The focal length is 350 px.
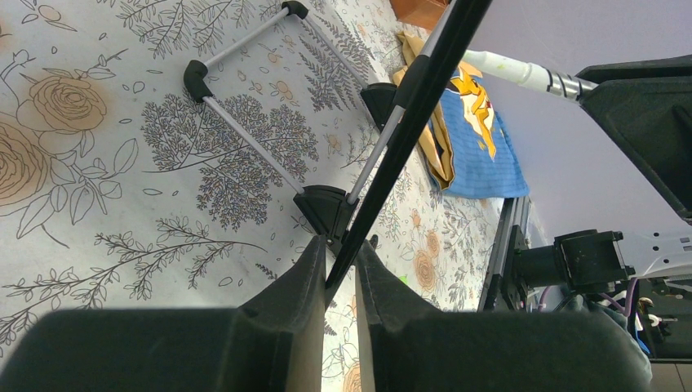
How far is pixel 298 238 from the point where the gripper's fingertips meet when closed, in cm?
9.4

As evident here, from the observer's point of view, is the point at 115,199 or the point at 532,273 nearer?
the point at 115,199

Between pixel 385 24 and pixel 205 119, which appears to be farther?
pixel 385 24

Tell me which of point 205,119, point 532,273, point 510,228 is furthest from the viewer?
point 510,228

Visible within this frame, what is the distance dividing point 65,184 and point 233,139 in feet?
0.306

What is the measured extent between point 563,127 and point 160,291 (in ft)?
2.686

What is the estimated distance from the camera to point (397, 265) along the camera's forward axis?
0.321 m

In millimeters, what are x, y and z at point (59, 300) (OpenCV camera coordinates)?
(-111, 39, 134)

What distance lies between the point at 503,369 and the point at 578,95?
0.158m

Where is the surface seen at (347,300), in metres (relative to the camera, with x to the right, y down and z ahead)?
(0.000, 0.073, 0.257)

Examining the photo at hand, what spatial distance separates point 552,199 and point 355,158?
0.691 m

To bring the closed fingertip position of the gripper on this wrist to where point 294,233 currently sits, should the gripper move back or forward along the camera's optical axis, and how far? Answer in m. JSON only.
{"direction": "forward", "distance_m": 0.087}

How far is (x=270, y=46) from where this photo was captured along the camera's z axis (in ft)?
0.890

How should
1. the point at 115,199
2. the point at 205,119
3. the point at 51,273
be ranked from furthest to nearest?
the point at 205,119 → the point at 115,199 → the point at 51,273

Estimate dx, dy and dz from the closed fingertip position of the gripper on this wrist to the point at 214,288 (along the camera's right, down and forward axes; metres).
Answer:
(-0.068, 0.028, 0.033)

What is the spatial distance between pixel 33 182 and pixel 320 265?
0.123m

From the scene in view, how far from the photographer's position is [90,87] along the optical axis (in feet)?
0.537

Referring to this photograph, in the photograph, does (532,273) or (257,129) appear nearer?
(257,129)

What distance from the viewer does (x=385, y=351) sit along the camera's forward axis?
4.9cm

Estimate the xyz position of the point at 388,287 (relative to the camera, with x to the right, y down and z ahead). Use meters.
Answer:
(0.011, 0.022, 0.090)

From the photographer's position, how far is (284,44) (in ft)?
0.936

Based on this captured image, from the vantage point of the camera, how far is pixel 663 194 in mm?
164

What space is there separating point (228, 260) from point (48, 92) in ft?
0.365

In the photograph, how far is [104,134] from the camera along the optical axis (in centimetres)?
16.2

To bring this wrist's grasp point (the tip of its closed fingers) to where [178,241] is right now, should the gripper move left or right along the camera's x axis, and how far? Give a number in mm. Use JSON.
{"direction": "left", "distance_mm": 83}

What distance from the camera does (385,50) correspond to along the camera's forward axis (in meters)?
0.436

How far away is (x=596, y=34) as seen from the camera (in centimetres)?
64.5
